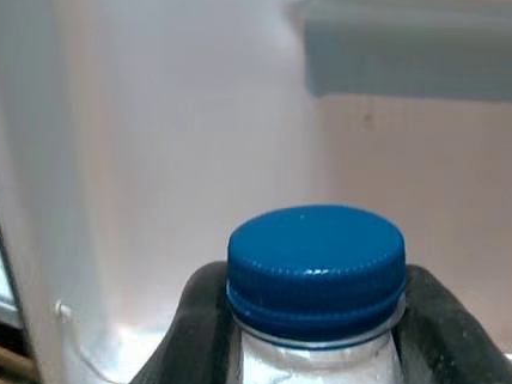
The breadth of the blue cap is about 1 inch.
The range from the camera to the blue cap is 3 inches.
